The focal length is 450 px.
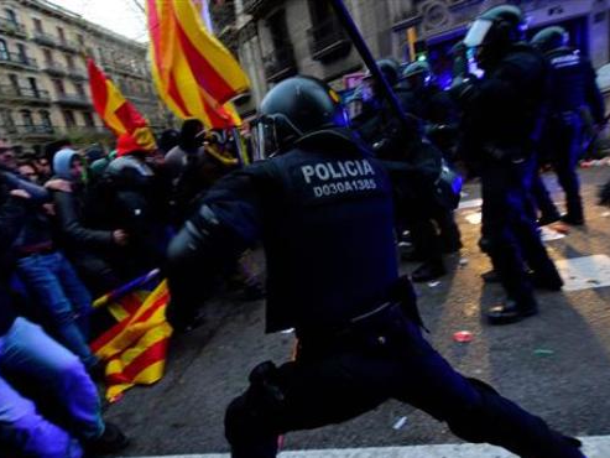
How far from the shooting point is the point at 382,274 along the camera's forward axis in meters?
1.69

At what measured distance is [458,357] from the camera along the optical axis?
3.13 m

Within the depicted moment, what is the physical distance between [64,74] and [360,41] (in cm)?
5781

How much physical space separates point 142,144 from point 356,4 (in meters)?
14.0

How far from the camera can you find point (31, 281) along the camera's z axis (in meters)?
3.39

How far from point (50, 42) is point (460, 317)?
57.6 meters

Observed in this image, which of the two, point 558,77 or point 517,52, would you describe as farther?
point 558,77

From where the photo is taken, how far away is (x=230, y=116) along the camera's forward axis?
192 inches

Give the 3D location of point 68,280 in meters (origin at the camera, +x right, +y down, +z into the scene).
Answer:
(-2.07, 0.45, 3.74)

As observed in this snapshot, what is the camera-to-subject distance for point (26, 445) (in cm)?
219

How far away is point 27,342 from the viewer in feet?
7.77

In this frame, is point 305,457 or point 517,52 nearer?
point 305,457

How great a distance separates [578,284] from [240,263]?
10.6 feet

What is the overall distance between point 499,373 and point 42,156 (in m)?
6.85

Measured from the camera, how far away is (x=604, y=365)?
2.76 m

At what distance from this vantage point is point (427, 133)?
13.0 feet

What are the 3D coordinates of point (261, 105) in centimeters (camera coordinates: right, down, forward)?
(-17, -49, 176)

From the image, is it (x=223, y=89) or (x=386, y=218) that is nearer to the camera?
(x=386, y=218)

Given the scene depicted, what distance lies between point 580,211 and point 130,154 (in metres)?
4.89

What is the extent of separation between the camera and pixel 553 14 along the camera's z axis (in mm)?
13018

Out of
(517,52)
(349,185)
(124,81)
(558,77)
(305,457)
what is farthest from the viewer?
(124,81)

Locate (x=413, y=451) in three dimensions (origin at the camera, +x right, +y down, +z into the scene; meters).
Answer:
(0.53, 1.10, 2.28)

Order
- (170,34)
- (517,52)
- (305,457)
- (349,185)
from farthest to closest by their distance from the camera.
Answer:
(170,34), (517,52), (305,457), (349,185)
